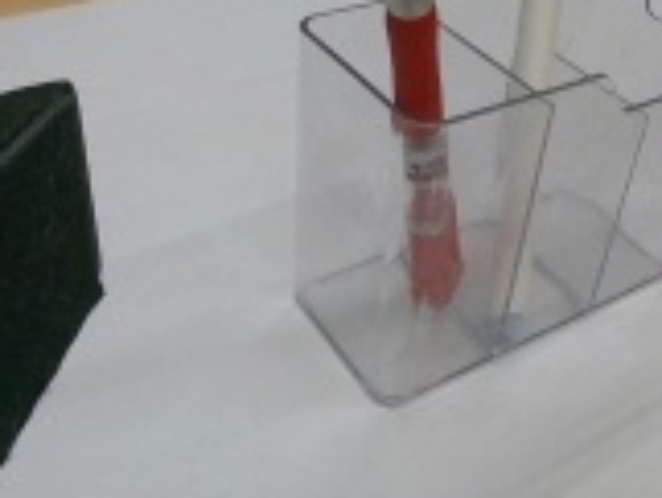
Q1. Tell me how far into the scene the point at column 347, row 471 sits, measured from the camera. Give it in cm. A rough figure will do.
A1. roughly 26 centimeters

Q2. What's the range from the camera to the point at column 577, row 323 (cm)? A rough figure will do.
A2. roughly 31 centimeters

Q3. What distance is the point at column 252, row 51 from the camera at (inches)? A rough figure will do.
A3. roughly 17 inches

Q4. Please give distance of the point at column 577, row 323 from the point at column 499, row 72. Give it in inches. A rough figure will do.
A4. roughly 4 inches

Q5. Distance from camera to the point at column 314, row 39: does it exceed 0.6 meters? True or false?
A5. false

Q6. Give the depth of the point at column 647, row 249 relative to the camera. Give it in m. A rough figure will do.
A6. roughly 0.30 meters

